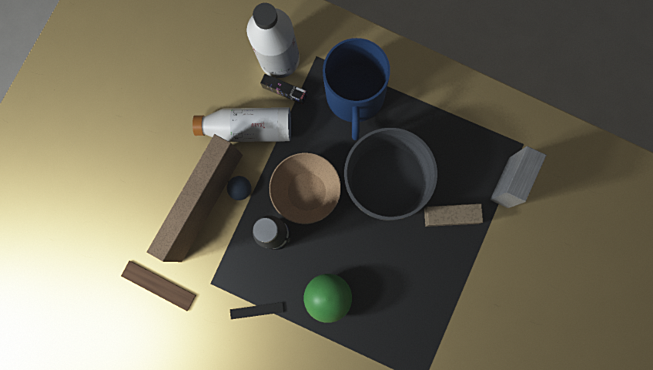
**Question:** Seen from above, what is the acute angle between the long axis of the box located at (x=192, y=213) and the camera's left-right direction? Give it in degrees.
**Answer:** 61

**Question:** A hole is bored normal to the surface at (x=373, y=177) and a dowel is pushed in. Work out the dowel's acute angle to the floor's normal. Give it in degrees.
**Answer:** 0

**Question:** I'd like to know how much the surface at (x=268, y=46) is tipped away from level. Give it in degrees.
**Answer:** 62

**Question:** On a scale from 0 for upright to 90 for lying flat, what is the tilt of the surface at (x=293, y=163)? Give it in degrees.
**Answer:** 25

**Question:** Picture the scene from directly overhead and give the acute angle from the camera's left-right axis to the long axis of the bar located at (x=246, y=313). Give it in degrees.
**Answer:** 8

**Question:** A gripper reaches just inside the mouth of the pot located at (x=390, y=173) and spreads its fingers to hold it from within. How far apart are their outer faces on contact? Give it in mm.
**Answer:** 117

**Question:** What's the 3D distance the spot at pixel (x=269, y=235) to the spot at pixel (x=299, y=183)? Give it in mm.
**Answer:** 152

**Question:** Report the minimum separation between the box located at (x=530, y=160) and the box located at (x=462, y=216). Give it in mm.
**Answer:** 21

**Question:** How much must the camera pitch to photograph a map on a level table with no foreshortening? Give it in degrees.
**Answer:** 8

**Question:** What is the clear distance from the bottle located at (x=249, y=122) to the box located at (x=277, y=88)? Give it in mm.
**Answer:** 17

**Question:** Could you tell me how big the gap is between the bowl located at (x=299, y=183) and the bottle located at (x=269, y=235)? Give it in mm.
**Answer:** 5

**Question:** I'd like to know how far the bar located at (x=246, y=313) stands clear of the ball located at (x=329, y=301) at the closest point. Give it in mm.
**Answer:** 40

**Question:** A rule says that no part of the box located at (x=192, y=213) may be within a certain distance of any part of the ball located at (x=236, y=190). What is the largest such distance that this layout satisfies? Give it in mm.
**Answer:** 6

